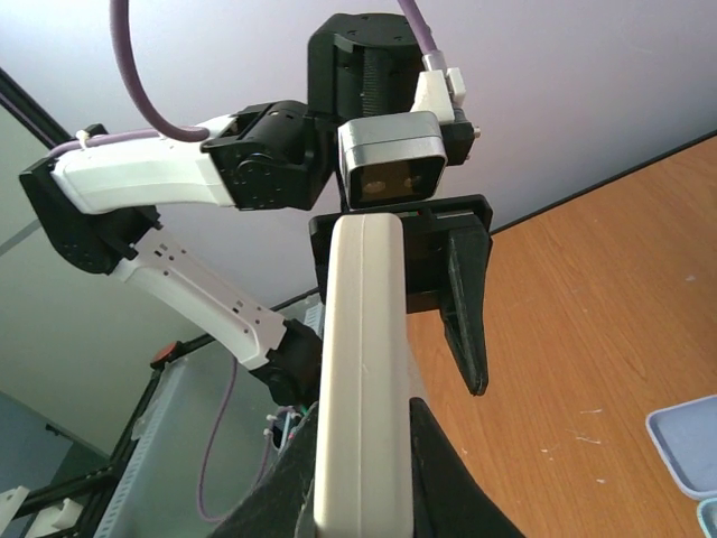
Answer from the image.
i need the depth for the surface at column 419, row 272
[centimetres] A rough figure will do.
~25 centimetres
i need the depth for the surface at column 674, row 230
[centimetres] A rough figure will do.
~52 centimetres
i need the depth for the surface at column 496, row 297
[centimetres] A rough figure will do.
~60 centimetres
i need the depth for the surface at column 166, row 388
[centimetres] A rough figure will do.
~92 centimetres
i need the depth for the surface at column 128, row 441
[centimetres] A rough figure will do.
~86 centimetres
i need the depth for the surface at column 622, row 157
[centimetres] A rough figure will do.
~70 centimetres
